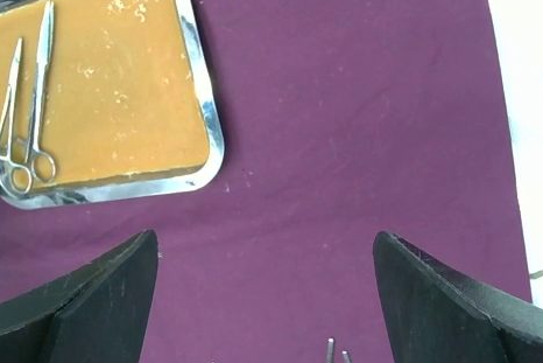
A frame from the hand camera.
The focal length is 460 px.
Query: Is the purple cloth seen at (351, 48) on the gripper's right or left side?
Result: right
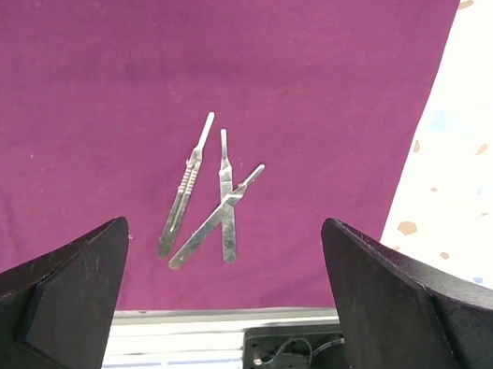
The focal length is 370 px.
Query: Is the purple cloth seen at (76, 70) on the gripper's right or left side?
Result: left
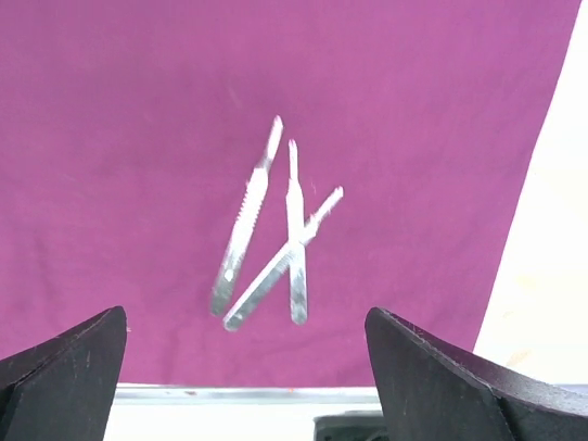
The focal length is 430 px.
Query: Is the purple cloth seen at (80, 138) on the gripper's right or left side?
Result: left
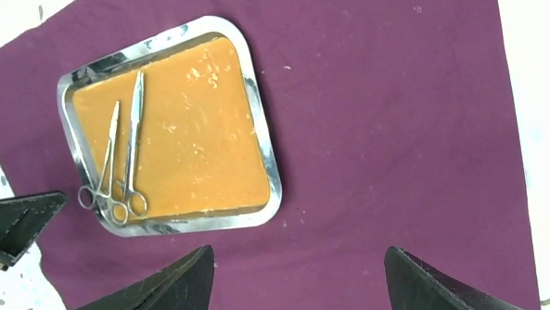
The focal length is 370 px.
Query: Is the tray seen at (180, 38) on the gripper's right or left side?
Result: left
